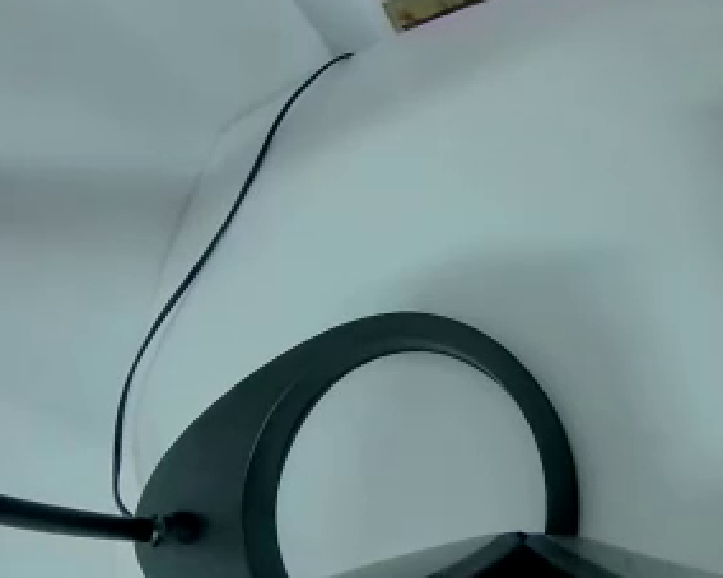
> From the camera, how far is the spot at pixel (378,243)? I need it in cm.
18.8
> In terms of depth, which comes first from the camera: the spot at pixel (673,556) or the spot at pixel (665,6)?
spot at pixel (673,556)
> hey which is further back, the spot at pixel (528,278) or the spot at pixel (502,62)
spot at pixel (502,62)
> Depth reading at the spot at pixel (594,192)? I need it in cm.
13.2
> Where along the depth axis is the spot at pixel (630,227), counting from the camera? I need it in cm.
11.5
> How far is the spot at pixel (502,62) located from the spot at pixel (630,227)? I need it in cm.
15.2
